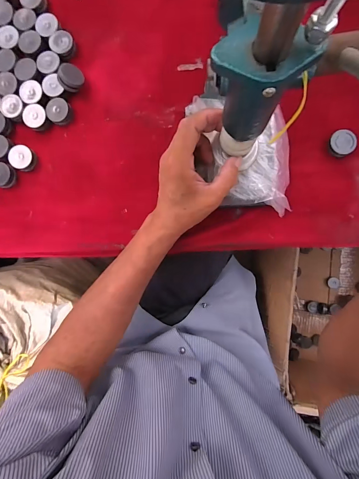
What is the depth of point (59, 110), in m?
0.387
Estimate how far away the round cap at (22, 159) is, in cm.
39.2
